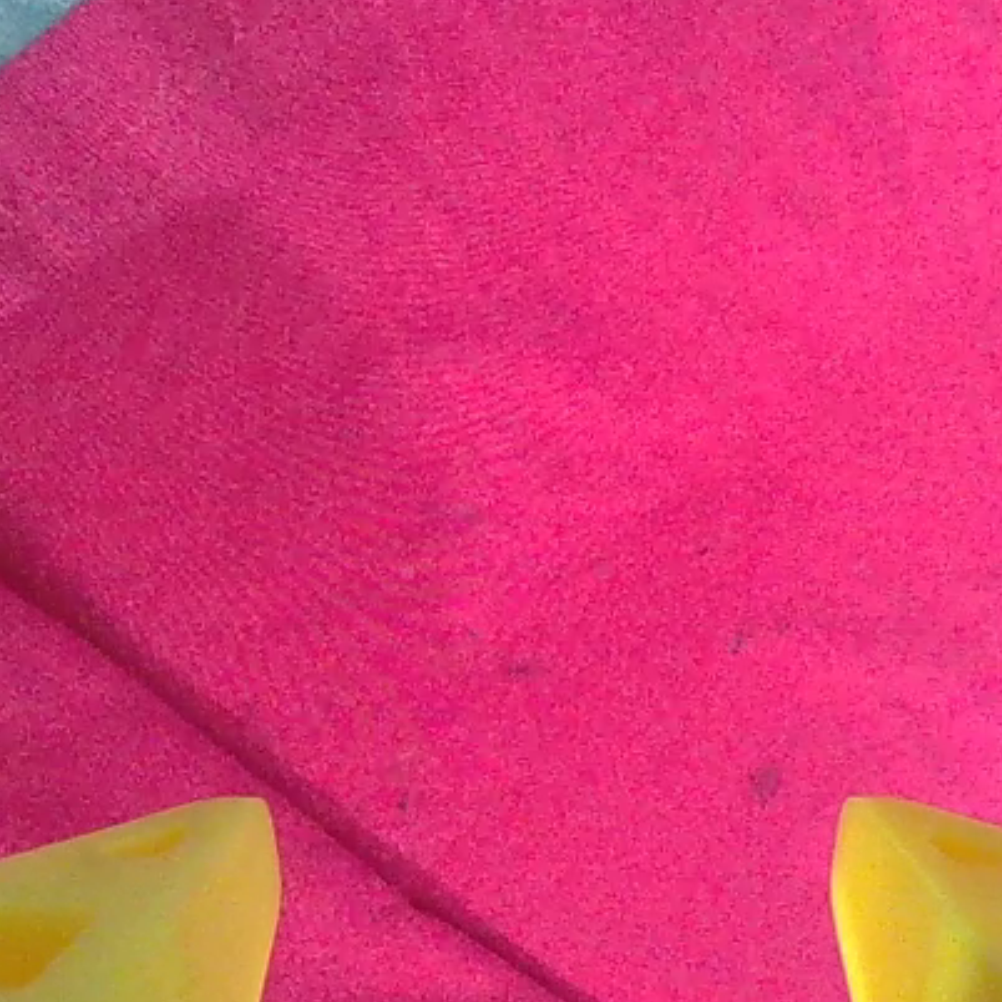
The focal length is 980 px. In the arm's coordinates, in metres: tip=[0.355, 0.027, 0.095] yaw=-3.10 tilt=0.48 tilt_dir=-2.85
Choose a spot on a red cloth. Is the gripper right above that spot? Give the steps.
Red cloth: pixel (554, 390)
Going straight down, the gripper lands at: (334, 557)
Offset right in the image ≈ 0.040 m
Offset up in the image ≈ 0.023 m
Image right, in the arm's axes = (cos(yaw), sin(yaw)) = (cos(-3.10), sin(-3.10)) = (-0.999, -0.042)
Image up, in the arm's axes = (-sin(yaw), cos(yaw)) = (0.042, -0.999)
Move = offset right · image right + offset up · image up = 0.040 · (-0.999, -0.042) + 0.023 · (0.042, -0.999) = (-0.039, -0.025) m
Target = tip + move = (0.355, 0.027) + (-0.039, -0.025) = (0.316, 0.002) m
Distance to move = √((-0.039)² + (-0.025)²) = 0.046 m
Lined up (within 0.02 m)? 0.046 ≥ 0.02, so no
